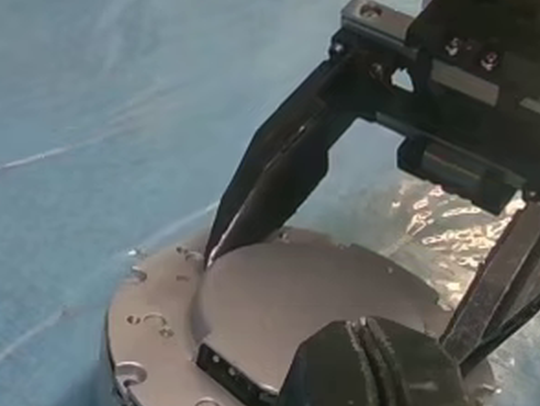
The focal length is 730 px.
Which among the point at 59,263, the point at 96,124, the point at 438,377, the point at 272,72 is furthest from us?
the point at 272,72

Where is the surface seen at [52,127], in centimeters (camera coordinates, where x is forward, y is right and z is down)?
(28.2, -8.4, -2.9)

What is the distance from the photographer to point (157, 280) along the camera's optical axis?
0.175m

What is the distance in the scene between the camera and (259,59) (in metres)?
0.386

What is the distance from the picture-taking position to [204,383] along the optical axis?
15.2 centimetres

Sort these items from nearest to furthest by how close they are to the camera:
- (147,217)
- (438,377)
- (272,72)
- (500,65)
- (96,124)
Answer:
1. (438,377)
2. (500,65)
3. (147,217)
4. (96,124)
5. (272,72)

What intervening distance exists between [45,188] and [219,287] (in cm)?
10.6

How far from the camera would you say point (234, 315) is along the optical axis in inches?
6.41

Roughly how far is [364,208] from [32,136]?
0.133 m

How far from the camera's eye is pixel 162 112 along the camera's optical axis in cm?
31.4

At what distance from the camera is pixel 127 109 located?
1.014 ft

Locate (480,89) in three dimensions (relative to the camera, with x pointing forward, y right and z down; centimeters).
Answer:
(18.7, 5.4, -2.9)

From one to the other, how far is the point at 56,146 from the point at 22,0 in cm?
13.8

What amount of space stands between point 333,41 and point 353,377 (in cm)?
14.9

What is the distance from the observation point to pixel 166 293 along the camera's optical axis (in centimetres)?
17.2

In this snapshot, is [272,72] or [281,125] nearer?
[281,125]

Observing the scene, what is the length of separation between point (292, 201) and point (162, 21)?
222mm

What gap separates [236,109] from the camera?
1.096 ft

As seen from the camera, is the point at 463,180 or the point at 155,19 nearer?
the point at 463,180

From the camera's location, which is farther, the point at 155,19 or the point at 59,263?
the point at 155,19

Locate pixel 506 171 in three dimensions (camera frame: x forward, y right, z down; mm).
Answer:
(200, 65, -8)

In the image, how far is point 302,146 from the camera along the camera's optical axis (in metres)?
0.200
